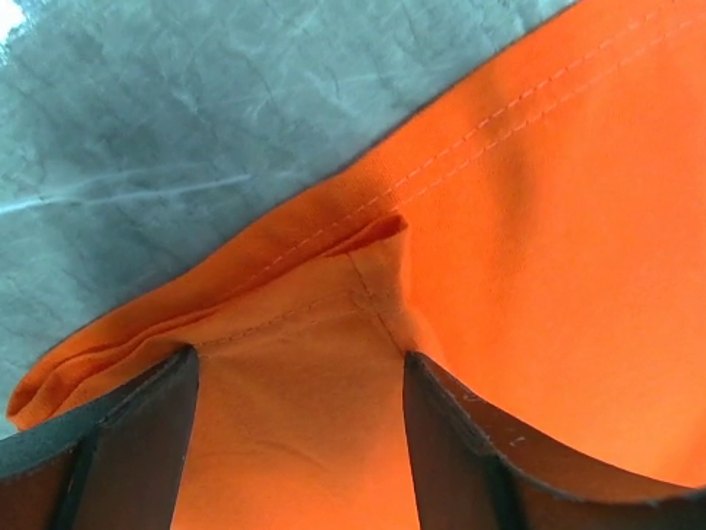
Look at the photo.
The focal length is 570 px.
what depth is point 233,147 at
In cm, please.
Roughly 12.4 cm.
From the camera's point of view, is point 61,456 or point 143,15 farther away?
Point 143,15.
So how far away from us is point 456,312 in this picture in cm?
Roughly 16.0 cm.
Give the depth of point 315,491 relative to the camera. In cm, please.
Roughly 18.3 cm.
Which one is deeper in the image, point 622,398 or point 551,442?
Point 622,398.
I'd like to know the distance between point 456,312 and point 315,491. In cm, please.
Roughly 7.7 cm.
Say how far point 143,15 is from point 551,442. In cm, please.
Roughly 10.5 cm.
